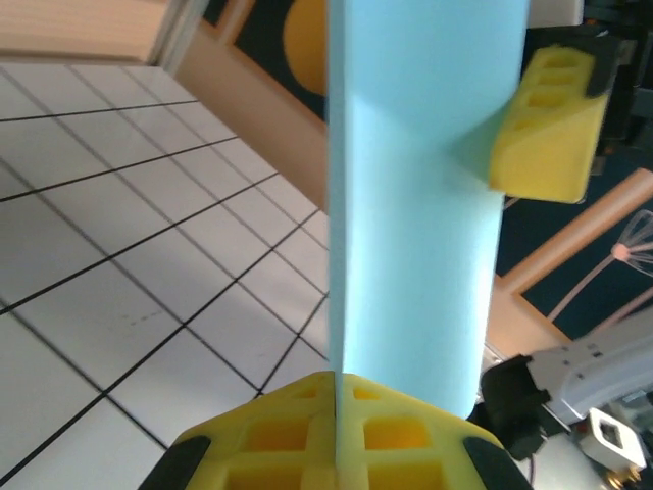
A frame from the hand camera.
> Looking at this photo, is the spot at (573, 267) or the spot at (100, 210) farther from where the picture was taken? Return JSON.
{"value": "spot at (573, 267)"}
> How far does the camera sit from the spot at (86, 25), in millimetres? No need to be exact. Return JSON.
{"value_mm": 602}
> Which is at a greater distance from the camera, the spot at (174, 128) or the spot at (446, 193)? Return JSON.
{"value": "spot at (174, 128)"}
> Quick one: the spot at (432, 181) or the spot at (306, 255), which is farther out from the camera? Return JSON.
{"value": "spot at (306, 255)"}
